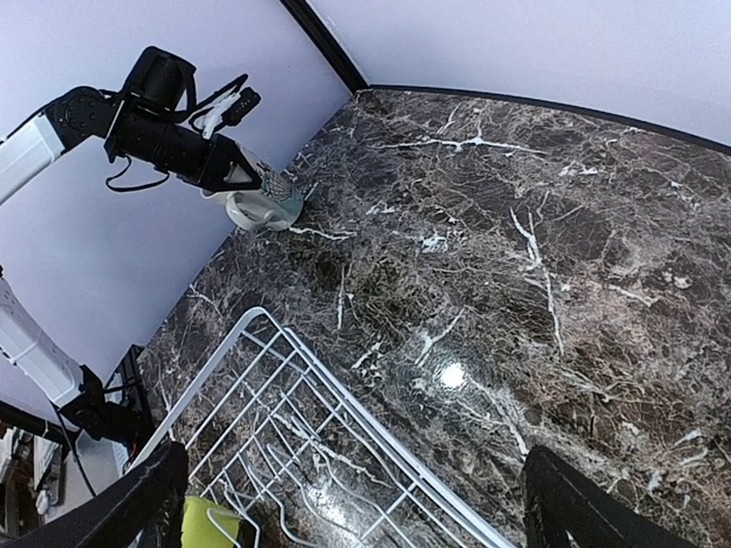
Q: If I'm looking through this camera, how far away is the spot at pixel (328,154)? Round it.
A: approximately 65 cm
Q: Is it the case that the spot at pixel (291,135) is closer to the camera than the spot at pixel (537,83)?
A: nope
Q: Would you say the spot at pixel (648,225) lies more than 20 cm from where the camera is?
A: yep
